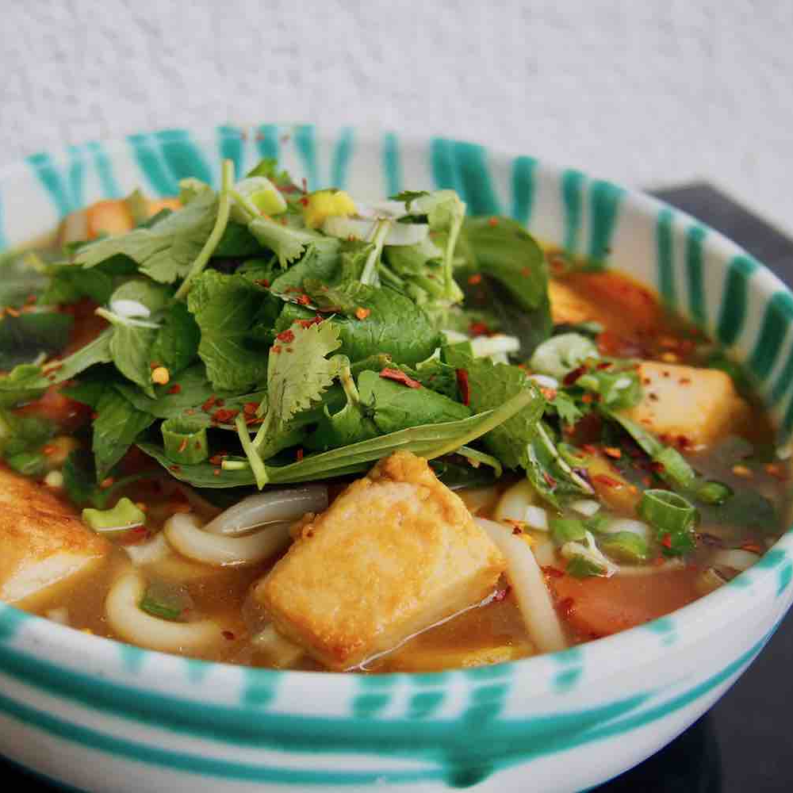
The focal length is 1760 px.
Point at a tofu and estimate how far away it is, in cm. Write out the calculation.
Pixel: (379, 566)
Edge pixels: (275, 627), (468, 513)
Size in the image = sqrt((468 - 275)**2 + (627 - 513)**2) = 224 px
Actual size ~ 3.5 cm
Distance = focal length * actual size / size in the image = 1760 * 3.5 / 224 = 27.5 cm
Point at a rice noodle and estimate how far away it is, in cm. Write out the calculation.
Pixel: (527, 589)
Edge pixels: (493, 522), (557, 649)
Size in the image = sqrt((557 - 493)**2 + (649 - 522)**2) = 142 px
Actual size ~ 2.3 cm
Distance = focal length * actual size / size in the image = 1760 * 2.3 / 142 = 28.5 cm
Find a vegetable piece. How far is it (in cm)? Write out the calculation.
Pixel: (354, 452)
Edge pixels: (176, 477), (531, 401)
Size in the image = sqrt((531 - 176)**2 + (477 - 401)**2) = 363 px
Actual size ~ 6.0 cm
Distance = focal length * actual size / size in the image = 1760 * 6.0 / 363 = 29.1 cm
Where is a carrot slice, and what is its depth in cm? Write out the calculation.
Pixel: (622, 599)
Edge pixels: (561, 608), (695, 590)
Size in the image = sqrt((695 - 561)**2 + (608 - 590)**2) = 135 px
Actual size ~ 2.3 cm
Distance = focal length * actual size / size in the image = 1760 * 2.3 / 135 = 30.0 cm
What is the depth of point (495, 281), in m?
0.363
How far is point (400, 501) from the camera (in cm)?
28.0
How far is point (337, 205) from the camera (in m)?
0.326
